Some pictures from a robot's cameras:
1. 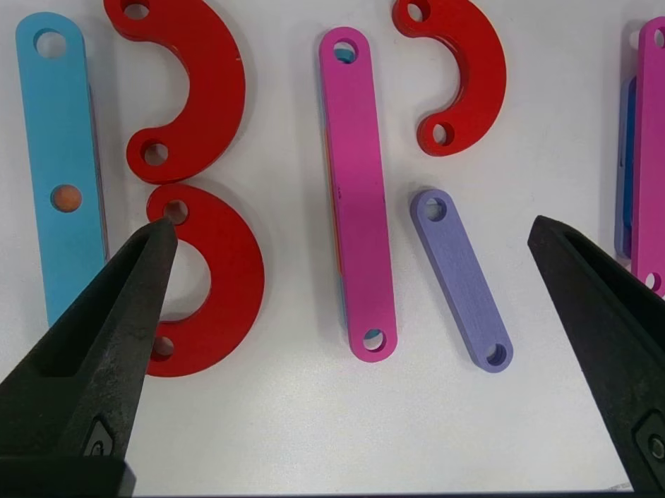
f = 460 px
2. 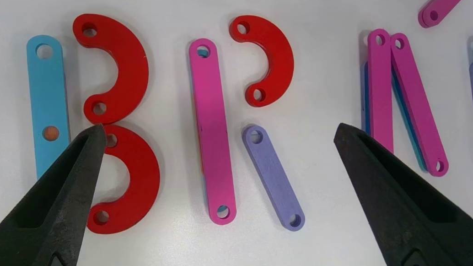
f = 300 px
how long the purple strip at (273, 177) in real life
8.9cm
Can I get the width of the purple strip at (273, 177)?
2.0cm
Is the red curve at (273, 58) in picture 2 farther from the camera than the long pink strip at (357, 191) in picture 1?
Yes
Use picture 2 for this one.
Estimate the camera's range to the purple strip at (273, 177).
22.2cm
